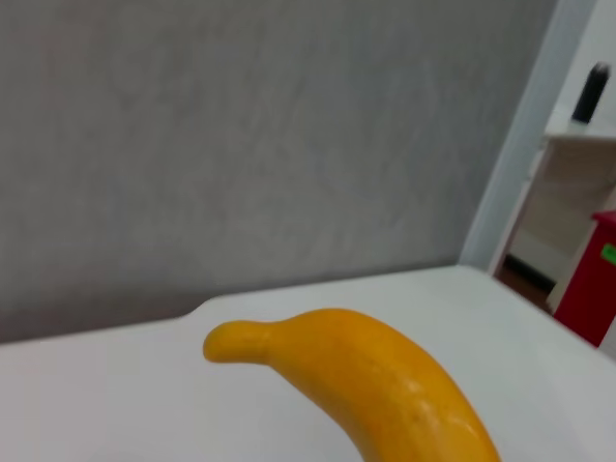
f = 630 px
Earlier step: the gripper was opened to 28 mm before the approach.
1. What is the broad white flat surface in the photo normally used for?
Putting things on
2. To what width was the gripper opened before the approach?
28 mm
3. How far is the spot at [99, 402] from where the picture was taken? Measure in mm. Just the number.
462
4. What is the depth value of the point at [514, 198]? Measure in mm. Just the number.
825
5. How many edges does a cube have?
A cube has 12 edges.
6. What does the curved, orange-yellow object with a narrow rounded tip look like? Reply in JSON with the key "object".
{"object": "toy banana"}
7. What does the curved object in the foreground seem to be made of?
It seems to be made of smooth, slightly shiny plastic.
